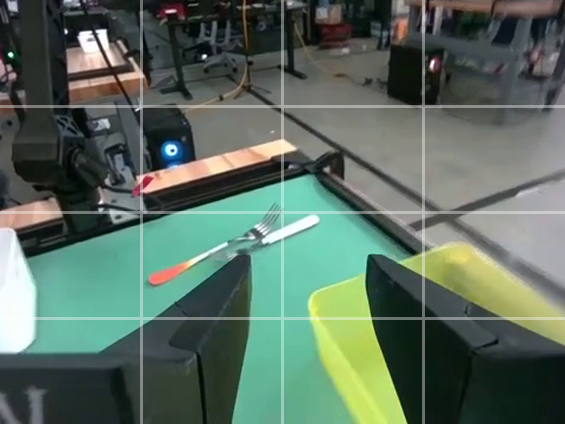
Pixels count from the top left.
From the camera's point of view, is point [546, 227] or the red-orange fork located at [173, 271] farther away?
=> Point [546, 227] is farther.
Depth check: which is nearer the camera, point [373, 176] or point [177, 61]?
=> That's point [373, 176].
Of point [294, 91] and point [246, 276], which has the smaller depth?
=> It looks like point [246, 276] is nearer.
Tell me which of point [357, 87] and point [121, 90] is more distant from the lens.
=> Point [357, 87] lies farther out.
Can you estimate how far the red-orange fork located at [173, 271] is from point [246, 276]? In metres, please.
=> Estimated: 0.42 m.
